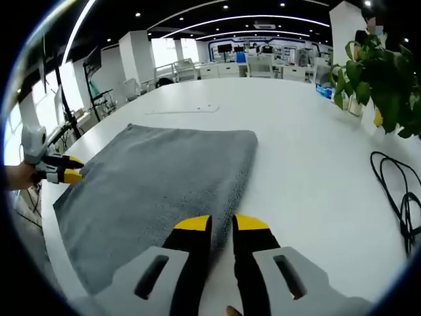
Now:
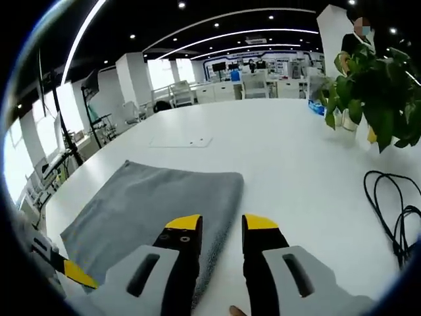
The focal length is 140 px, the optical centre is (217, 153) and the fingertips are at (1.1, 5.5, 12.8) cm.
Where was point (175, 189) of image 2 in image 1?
[183, 147]
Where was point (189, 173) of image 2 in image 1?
[197, 132]
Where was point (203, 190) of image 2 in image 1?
[213, 146]
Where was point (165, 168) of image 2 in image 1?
[171, 128]
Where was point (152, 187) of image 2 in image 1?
[156, 146]
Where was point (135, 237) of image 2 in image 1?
[136, 199]
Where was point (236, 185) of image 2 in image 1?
[249, 141]
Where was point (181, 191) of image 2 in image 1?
[189, 148]
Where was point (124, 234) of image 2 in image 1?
[124, 195]
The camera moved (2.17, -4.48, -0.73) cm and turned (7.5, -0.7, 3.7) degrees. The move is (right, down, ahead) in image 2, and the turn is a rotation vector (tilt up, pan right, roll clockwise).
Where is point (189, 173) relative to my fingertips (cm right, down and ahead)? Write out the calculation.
Match in image 1: (197, 132)
Lens distortion: small
Without the rotation = (197, 132) rotated by (-7.5, 0.7, -3.7) degrees = (198, 152)
Disparity in y = 152 - 173 = -21 px
Pixels from centre = 152 - 153 = -1 px
Depth = (focal length * move down - pixels from centre * move ahead) / disparity = (140 * (-4.48) - (-1) * (-0.73)) / (-21) = (-627.2 - 0.73) / (-21) = -627.93 / (-21) = 29.9 cm
Right of the camera = (x - centre x) * depth / focal length = (189 - 217) * 29.9 / 140 = -6.0 cm
Down from the camera = (y - centre y) * depth / focal length = (173 - 153) * 29.9 / 140 = 4.3 cm
Offset = (right, down, depth) - fingertips = (-6.0, 4.3, 29.9) - (1.1, 5.5, 12.8) = (-7.1, -1.2, 17.1) cm
Between the fingers? no
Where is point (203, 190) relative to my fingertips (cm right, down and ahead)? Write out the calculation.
Match in image 1: (213, 146)
Lens distortion: small
Without the rotation = (213, 146) rotated by (-7.5, 0.7, -3.7) degrees = (215, 165)
Disparity in y = 165 - 190 = -25 px
Pixels from centre = 165 - 153 = 12 px
Depth = (focal length * move down - pixels from centre * move ahead) / disparity = (140 * (-4.48) - 12 * (-0.73)) / (-25) = (-627.2 - (-8.76)) / (-25) = -618.44 / (-25) = 24.7 cm
Right of the camera ~ -2.6 cm
Down from the camera ~ 6.7 cm
Offset = (right, down, depth) - fingertips = (-2.6, 6.7, 24.7) - (1.1, 5.5, 12.8) = (-3.7, 1.2, 11.9) cm
Between the fingers? no
